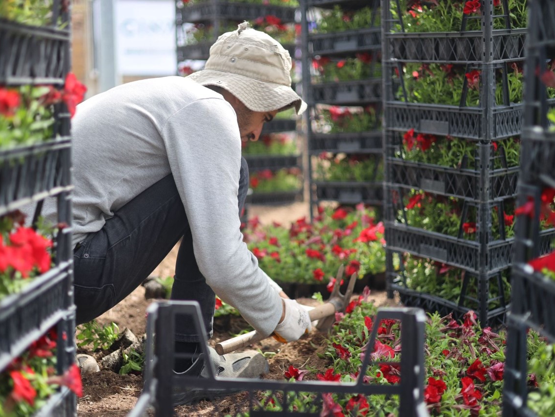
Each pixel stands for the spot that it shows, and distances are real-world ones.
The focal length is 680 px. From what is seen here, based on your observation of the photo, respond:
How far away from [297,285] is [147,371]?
2039 mm

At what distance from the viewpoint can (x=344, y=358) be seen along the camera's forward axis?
2.43 meters

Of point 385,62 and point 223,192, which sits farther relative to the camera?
point 385,62

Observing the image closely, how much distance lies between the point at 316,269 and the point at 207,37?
2.74m

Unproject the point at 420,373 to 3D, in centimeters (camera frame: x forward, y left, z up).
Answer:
(167, -35, -40)

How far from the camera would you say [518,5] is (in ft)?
9.24

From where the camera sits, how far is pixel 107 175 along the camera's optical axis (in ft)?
7.37

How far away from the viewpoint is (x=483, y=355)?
2420 millimetres

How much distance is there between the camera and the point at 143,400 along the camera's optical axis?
1582 millimetres

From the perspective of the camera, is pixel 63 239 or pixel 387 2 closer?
pixel 63 239

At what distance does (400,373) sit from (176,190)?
100 cm

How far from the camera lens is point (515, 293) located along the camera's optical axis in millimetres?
1580

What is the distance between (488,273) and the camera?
286cm

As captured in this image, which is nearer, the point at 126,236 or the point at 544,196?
the point at 544,196

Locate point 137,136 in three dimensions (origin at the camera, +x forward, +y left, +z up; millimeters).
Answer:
(2218, 457, 236)

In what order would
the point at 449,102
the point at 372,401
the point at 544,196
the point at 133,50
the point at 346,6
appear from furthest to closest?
the point at 133,50
the point at 346,6
the point at 449,102
the point at 372,401
the point at 544,196

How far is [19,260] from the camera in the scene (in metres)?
1.22

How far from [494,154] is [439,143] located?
1.01 feet

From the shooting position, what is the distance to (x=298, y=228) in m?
4.55

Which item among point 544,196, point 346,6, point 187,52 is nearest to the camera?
point 544,196

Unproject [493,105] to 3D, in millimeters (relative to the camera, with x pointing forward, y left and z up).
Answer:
(2758, -872, 415)

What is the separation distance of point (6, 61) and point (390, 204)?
2436 millimetres

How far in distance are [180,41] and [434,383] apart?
457 centimetres
